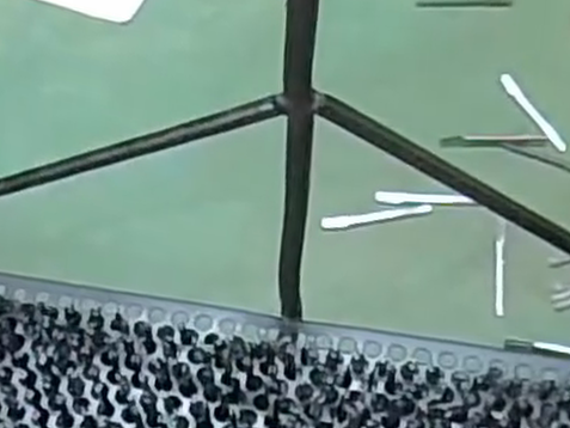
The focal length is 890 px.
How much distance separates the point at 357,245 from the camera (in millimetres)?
535

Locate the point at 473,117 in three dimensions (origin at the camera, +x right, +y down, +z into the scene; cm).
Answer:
(12.3, -6.2, 59.8)

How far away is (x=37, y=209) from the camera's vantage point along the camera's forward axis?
54.8 cm

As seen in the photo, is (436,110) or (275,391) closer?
(275,391)

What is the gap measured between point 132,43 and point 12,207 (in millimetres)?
163

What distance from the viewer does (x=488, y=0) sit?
2.161 ft

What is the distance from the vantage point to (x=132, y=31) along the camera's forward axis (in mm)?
648

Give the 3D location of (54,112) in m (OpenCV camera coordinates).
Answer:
(-0.160, -0.069, 0.611)

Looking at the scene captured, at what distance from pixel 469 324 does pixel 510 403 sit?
10.6 centimetres

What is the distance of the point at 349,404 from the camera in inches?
16.02

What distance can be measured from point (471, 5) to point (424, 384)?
0.342m

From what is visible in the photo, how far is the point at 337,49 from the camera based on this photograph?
609 mm

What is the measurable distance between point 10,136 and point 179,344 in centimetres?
24.5

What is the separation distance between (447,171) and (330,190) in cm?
21.4

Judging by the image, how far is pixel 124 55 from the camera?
0.639 m

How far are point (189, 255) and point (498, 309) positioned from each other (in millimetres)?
181

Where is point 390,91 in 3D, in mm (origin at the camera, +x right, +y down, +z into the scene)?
(68, -80, 598)

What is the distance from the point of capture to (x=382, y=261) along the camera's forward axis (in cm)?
53.2

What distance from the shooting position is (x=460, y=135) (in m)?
0.589
